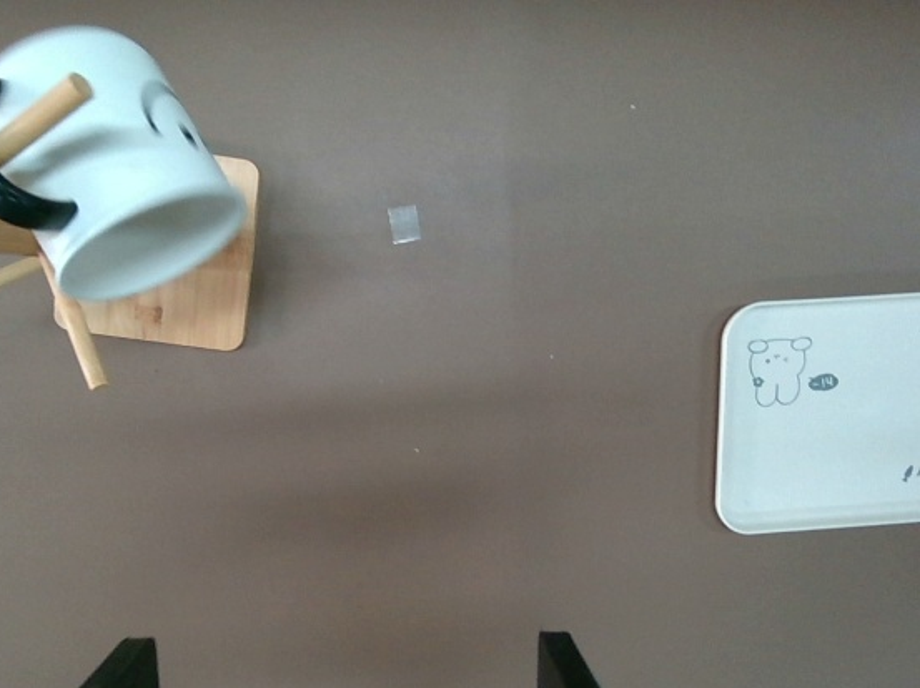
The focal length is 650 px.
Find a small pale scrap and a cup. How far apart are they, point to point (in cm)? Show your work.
Small pale scrap: at (405, 220), depth ≈ 54.9 cm
Cup: at (123, 195), depth ≈ 25.9 cm
Gap in the image plane ≈ 14.0 cm
Depth gap = 54.9 - 25.9 = 29.0 cm
Total distance = sqrt(gap in the image plane^2 + depth gap^2) = sqrt(14.0^2 + 29.0^2) = 32.2 cm
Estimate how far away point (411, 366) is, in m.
0.572
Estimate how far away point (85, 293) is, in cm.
31.7
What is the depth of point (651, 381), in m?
0.584
